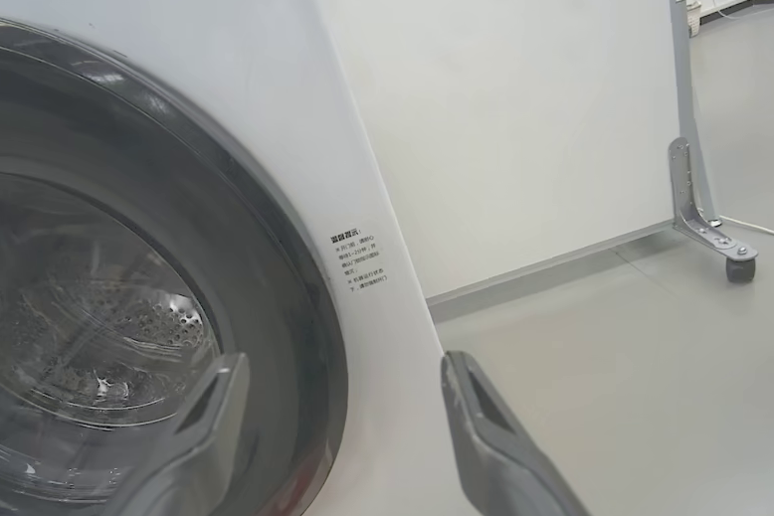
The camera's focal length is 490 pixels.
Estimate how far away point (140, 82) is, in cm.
27.7
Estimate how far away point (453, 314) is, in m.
1.096
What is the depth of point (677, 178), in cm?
93.0
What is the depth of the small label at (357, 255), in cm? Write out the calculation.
True size: about 4.6 cm
Edge pixels: (350, 229), (368, 289)
Size in the image = sqrt((368 - 350)^2 + (289 - 229)^2) = 63 px
Depth = focal length * true size / size in the image = 490 * 4.6 / 63 = 35.8 cm
